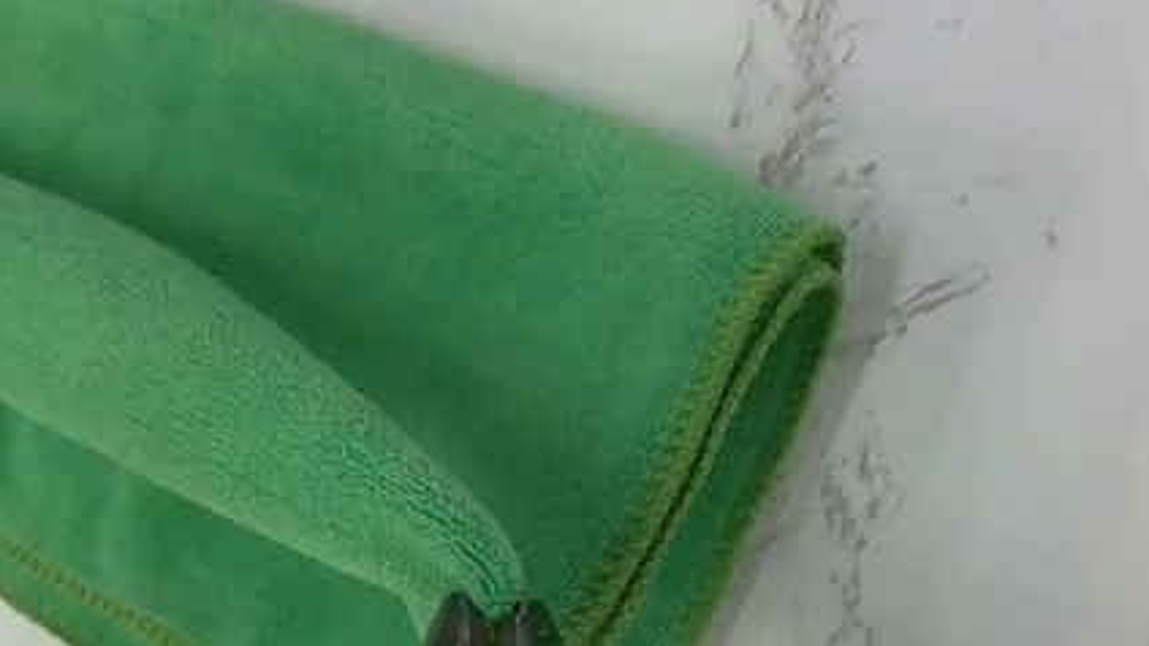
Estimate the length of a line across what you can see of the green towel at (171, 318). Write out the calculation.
True span ≈ 15.5 cm
Opposite edges: (56, 630), (288, 3)
Apparent span = √((288 - 56)² + (630 - 3)²) = 669 px
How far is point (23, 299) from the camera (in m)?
0.194
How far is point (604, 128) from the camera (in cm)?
20.6
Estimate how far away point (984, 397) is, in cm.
19.6
